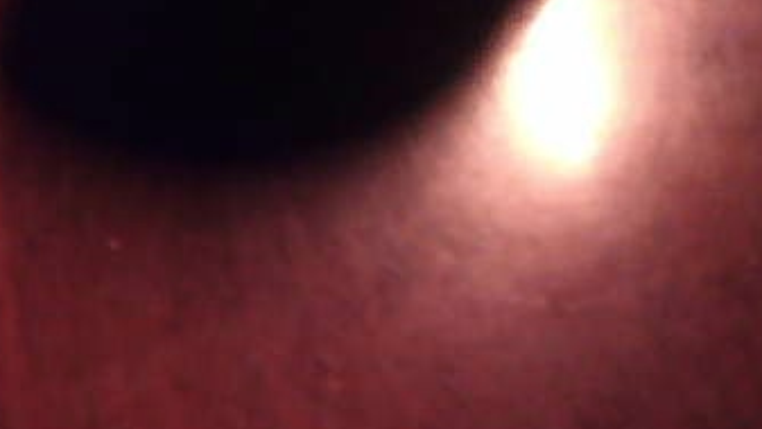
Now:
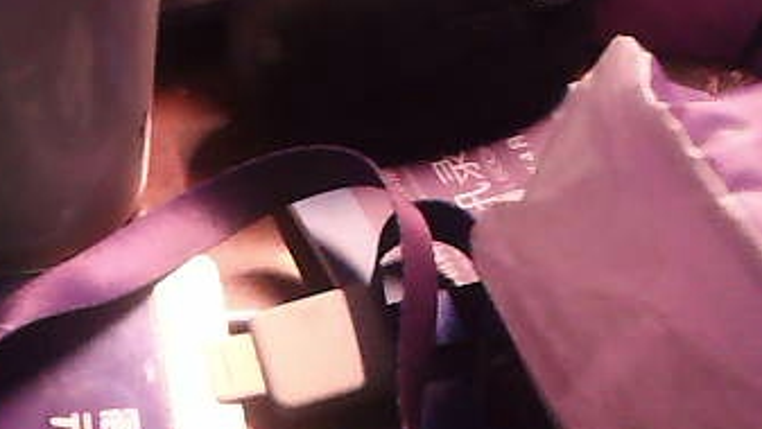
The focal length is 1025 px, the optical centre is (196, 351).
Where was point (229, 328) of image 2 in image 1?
out of view
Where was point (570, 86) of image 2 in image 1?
out of view
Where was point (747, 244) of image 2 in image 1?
out of view
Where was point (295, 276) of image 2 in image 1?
out of view
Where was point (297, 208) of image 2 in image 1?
out of view
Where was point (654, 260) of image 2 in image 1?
out of view
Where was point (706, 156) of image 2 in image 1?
out of view
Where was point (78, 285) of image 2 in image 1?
out of view
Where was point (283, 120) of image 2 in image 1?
out of view
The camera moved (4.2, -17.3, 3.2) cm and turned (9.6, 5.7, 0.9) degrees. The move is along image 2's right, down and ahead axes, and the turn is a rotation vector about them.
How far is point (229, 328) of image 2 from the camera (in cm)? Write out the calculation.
Match in image 1: out of view, so can't triangulate
Depth by eye ≈ 24.1 cm
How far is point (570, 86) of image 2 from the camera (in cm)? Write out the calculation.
Match in image 1: out of view, so can't triangulate
Depth by eye ≈ 28.3 cm
